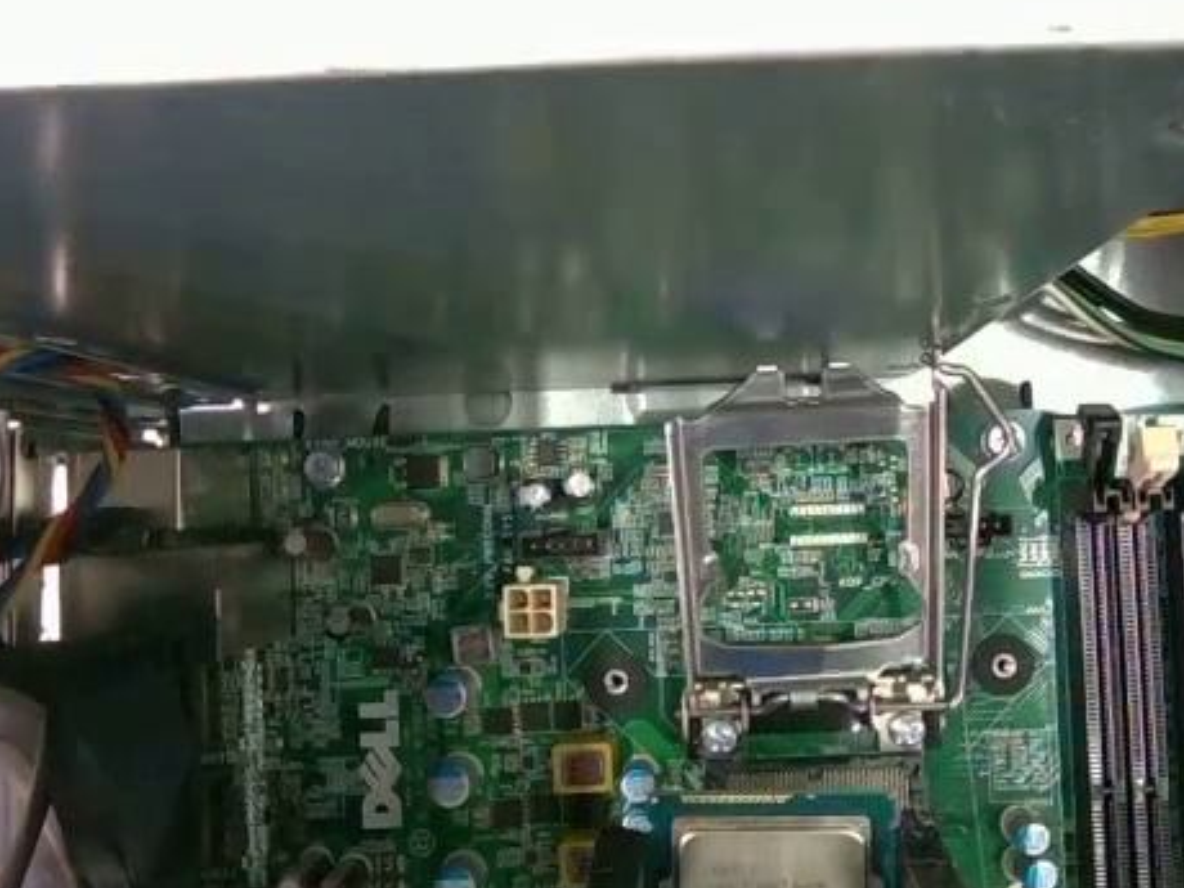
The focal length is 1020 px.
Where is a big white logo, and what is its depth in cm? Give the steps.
Location: (382, 714)
Endpoints: (378, 701), (382, 827)
Size in pixels = sqrt((382 - 378)**2 + (827 - 701)**2) = 126 px
Actual size ~ 2.4 cm
Distance = focal length * actual size / size in pixels = 1020 * 2.4 / 126 = 19.4 cm
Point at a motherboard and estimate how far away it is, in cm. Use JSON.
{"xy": [477, 698], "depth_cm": 19.7}
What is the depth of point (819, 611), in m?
0.20
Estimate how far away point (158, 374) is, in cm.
16.2
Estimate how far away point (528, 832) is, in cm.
19.6
